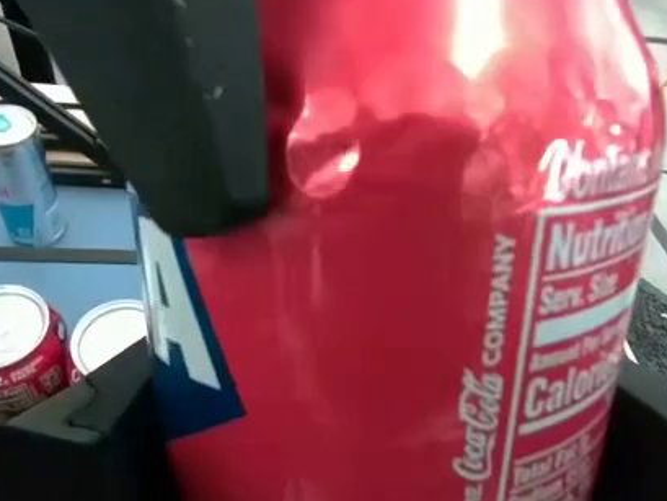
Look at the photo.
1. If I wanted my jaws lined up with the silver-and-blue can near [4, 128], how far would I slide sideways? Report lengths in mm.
left: 270 mm
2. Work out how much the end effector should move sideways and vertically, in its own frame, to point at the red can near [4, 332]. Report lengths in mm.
left: 181 mm, then down: 86 mm
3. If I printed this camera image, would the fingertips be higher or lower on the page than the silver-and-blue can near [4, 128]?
lower
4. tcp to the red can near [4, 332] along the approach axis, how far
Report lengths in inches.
6.2 in
